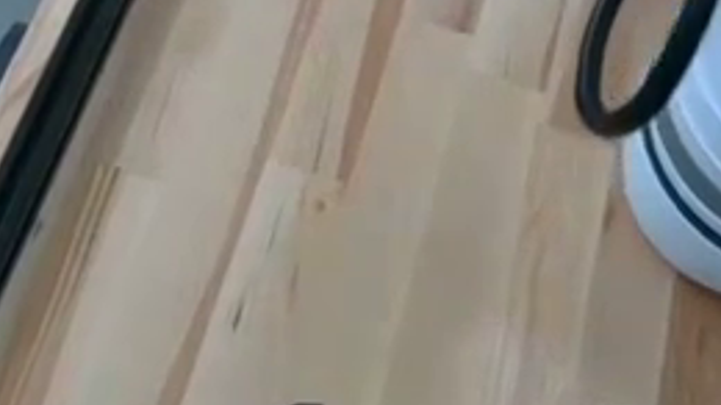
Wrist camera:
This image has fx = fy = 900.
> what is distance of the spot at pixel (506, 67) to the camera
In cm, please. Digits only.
51.6
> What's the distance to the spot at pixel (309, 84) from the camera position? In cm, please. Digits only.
49.7
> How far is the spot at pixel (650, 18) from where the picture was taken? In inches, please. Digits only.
21.4
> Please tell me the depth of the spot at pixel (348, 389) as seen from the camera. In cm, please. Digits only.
42.5
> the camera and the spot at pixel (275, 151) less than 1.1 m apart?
Yep.
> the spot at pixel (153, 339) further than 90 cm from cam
Nope.
